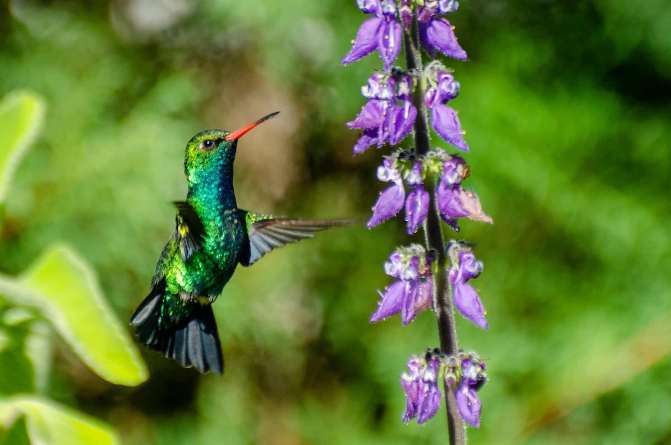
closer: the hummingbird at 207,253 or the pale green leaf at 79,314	The pale green leaf
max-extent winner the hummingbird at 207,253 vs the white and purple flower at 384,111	The hummingbird
